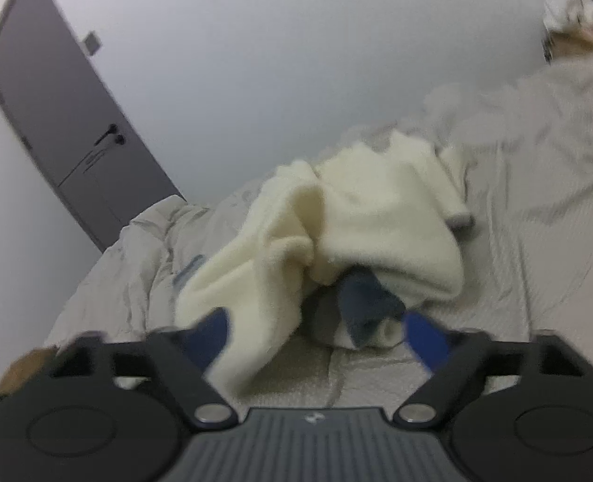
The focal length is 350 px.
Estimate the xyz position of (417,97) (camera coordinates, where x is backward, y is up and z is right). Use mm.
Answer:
(-1053, 482, 399)

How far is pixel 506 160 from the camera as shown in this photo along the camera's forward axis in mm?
407

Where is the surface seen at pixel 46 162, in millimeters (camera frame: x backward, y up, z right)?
(-1770, 481, -1589)

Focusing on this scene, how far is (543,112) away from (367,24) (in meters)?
0.737

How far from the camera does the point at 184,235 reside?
866 mm

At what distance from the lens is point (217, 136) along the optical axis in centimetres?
135.5

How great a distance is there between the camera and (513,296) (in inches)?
10.71

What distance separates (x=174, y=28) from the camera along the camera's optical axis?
42.79 inches

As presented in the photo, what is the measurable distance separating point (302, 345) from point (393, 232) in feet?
0.508

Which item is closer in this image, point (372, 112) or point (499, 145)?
point (499, 145)

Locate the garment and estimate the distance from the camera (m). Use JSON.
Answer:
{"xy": [358, 230], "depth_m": 0.319}

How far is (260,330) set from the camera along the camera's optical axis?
0.324 m

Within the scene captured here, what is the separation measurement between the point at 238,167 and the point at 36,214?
4.750ft

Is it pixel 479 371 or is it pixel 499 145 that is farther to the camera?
pixel 499 145

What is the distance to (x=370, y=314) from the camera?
0.309 metres

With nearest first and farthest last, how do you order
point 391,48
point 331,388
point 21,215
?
point 331,388, point 391,48, point 21,215

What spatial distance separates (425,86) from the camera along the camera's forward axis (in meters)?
1.023

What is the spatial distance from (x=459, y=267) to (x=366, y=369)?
129 millimetres
